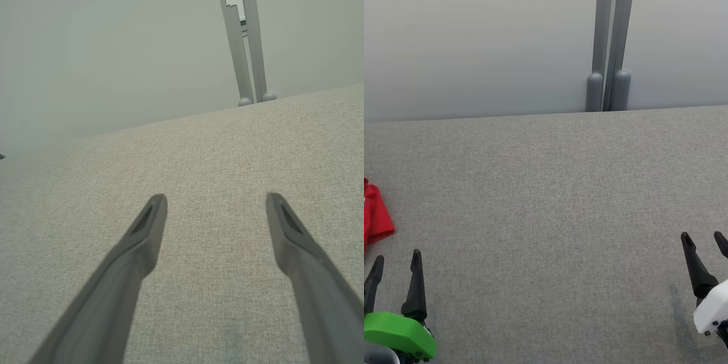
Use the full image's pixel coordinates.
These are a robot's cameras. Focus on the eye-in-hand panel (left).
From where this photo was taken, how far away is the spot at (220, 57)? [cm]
roughly 65.2 cm
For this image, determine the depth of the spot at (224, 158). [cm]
roughly 30.1 cm
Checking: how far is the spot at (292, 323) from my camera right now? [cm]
roughly 15.7 cm
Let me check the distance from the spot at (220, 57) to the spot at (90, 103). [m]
roughly 0.434 m
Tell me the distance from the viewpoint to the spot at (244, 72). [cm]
roughly 66.6 cm
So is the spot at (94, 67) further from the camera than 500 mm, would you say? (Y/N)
Y
